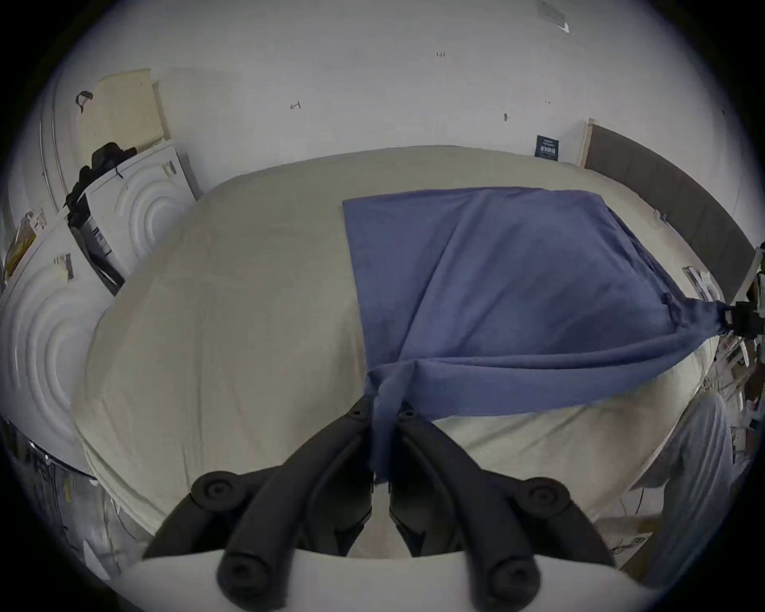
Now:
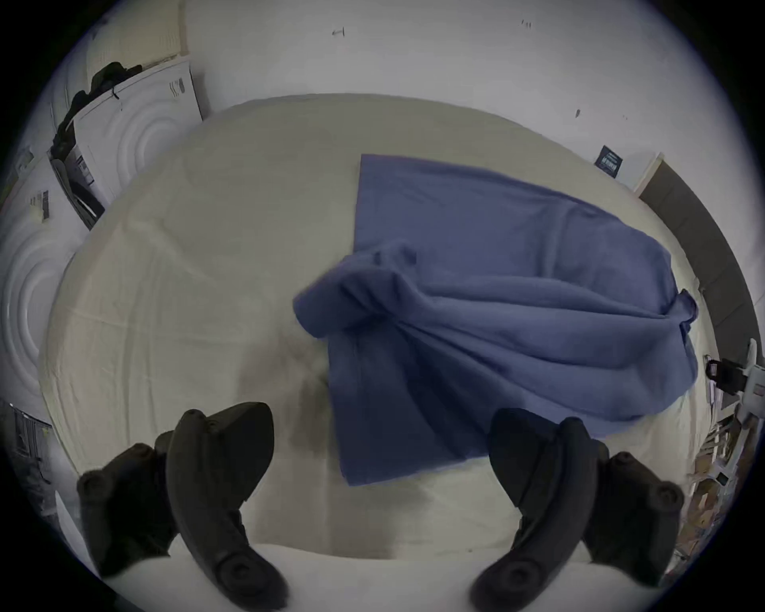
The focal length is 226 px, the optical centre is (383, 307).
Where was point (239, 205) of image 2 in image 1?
[270, 245]
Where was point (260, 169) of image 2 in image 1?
[275, 224]
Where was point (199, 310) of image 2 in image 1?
[262, 301]
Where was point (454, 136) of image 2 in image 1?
[404, 174]
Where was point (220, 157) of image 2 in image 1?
[237, 221]
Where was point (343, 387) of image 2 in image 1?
[363, 310]
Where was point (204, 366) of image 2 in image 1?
[272, 326]
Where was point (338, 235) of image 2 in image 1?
[342, 247]
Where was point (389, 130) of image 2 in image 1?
[357, 182]
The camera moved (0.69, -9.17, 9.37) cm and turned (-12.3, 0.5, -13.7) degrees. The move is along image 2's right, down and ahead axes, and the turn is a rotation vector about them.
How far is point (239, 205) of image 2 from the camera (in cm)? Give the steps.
Same point in image 1: (270, 245)
Lens distortion: too large to triangulate
Depth by eye ≈ 18.5 cm
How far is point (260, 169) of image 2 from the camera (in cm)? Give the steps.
Same point in image 1: (275, 224)
Lens distortion: too large to triangulate
Depth by eye ≈ 22.1 cm
